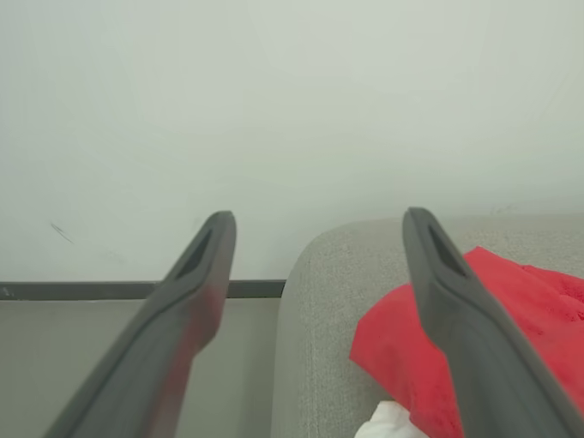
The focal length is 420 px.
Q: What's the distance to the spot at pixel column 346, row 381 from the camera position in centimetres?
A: ~32.9 centimeters.
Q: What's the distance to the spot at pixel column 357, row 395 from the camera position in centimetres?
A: ~31.6 centimeters.
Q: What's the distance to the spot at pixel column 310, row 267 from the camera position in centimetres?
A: ~48.0 centimeters.
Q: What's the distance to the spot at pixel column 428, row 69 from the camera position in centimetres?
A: ~66.9 centimeters.
